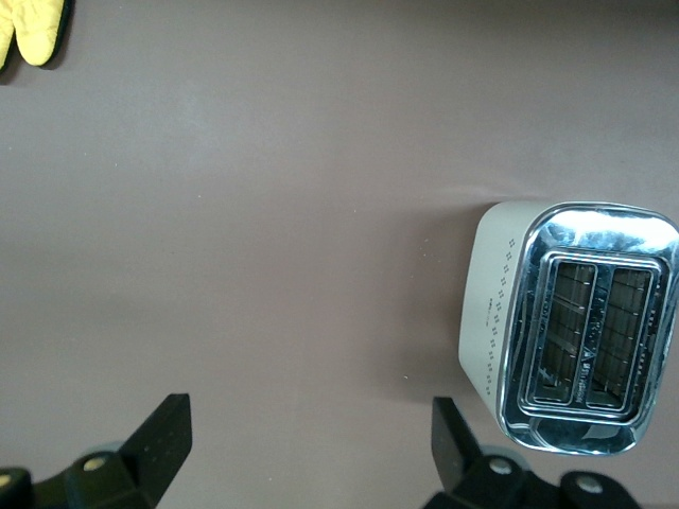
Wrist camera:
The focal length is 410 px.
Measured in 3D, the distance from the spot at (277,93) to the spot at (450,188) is 26.1 centimetres.
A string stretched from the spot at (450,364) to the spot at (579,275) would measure 24.1 centimetres.
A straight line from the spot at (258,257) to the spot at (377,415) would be 28.4 centimetres long.
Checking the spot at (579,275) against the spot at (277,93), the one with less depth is the spot at (579,275).
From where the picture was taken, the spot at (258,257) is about 56.8 centimetres away.
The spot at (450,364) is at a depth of 58.0 centimetres.
